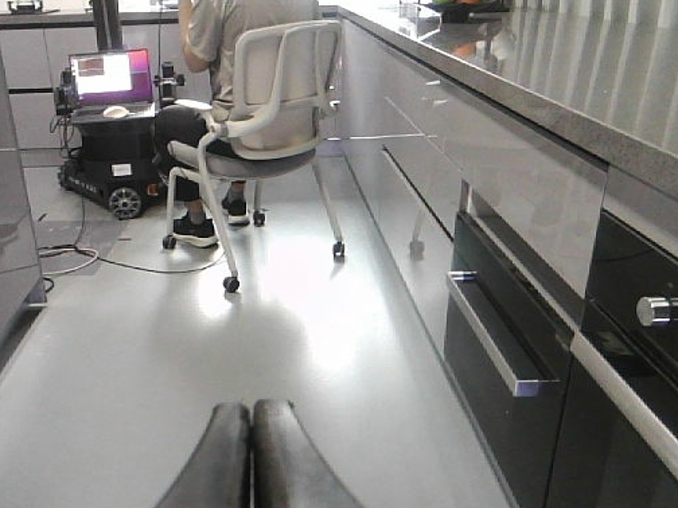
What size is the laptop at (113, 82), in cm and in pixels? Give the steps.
True span: about 35.6 cm
Edges: (73, 86), (151, 80)
Span in the image = sqrt((151 - 73)^2 + (86 - 80)^2) = 78 px
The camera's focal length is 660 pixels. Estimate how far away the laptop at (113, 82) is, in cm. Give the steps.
Distance from the camera = focal length * true span / span in the image = 660 * 35.6 / 78 = 301.2 cm
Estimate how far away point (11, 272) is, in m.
2.03
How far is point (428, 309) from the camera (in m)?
1.85
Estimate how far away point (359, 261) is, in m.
2.52
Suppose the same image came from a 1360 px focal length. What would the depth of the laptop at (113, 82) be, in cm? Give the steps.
Distance from the camera = focal length * true span / span in the image = 1360 * 35.6 / 78 = 620.7 cm
